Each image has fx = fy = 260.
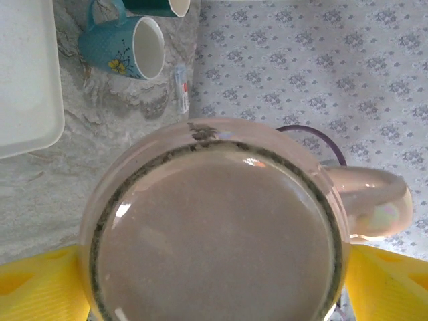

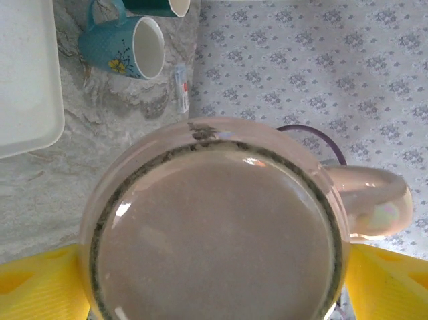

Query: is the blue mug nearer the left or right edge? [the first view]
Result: Left
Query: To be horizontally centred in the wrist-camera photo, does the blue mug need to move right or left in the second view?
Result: Right
